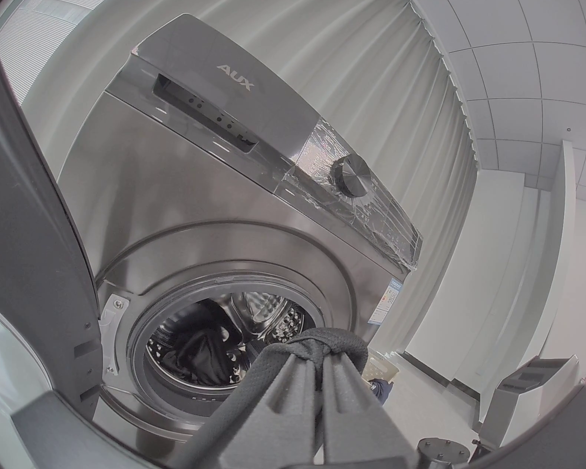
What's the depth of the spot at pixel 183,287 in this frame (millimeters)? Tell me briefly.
The range from the camera to the spot at pixel 183,287 is 198 mm.

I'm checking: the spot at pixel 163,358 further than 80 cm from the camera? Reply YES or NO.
NO

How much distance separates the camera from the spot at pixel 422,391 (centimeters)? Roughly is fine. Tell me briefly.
The spot at pixel 422,391 appears at a camera distance of 118 cm.

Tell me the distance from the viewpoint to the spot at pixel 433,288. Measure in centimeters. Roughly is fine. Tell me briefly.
The camera is separated from the spot at pixel 433,288 by 186 cm.

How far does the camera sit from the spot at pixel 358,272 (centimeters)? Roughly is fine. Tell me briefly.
The spot at pixel 358,272 sits 30 cm from the camera.

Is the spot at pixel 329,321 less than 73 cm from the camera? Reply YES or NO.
YES

